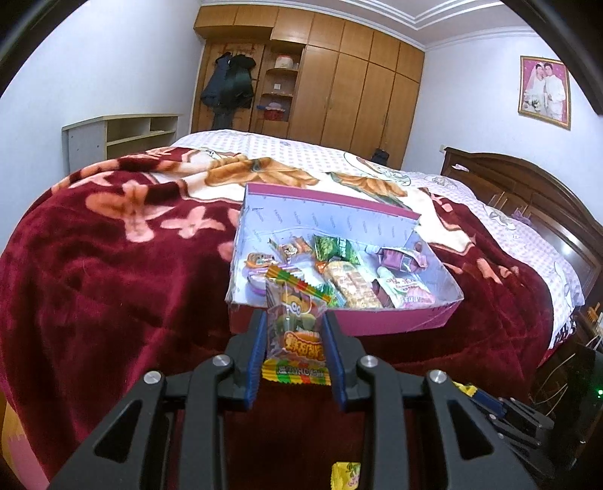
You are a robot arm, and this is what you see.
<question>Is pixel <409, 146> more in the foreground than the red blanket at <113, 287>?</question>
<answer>No.</answer>
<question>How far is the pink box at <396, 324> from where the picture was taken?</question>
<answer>22 centimetres.</answer>
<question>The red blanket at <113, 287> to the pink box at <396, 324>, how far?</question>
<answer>30 centimetres.</answer>
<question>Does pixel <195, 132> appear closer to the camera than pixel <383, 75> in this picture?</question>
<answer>No.</answer>
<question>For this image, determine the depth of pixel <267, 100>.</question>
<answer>263 centimetres.</answer>
